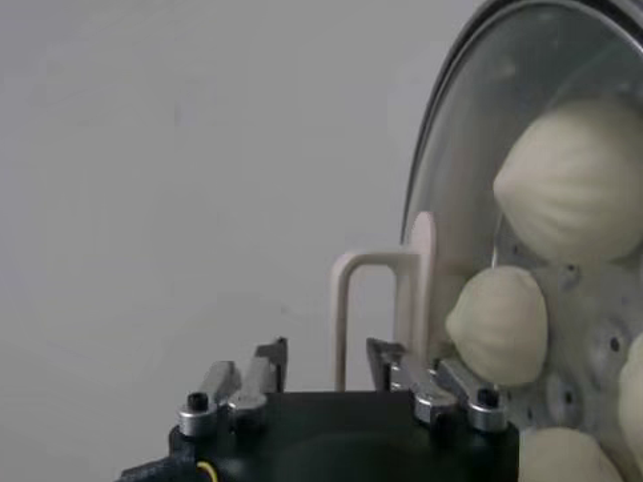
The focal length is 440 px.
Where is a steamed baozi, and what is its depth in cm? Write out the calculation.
Pixel: (578, 176)
Opposite edges: (547, 113), (618, 256)
Size in pixels = √((618 - 547)² + (256 - 113)²) = 160 px
Real size ≈ 7.6 cm
Depth = focal length × real size / size in pixels = 440 × 7.6 / 160 = 20.9 cm
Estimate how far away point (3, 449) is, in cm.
52.9
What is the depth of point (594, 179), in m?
0.191
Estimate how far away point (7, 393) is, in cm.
52.9
